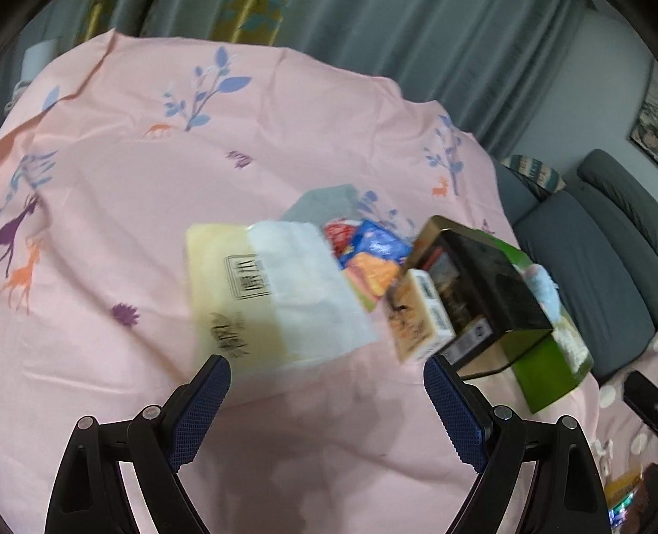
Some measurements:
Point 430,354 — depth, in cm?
21 centimeters
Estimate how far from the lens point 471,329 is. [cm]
19 centimeters
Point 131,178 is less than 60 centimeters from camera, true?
yep
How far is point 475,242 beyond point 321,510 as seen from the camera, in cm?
14 centimeters
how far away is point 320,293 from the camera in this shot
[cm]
17 centimeters
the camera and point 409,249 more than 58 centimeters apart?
nope
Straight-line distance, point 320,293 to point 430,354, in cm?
12 centimeters
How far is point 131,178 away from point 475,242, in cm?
41 centimeters
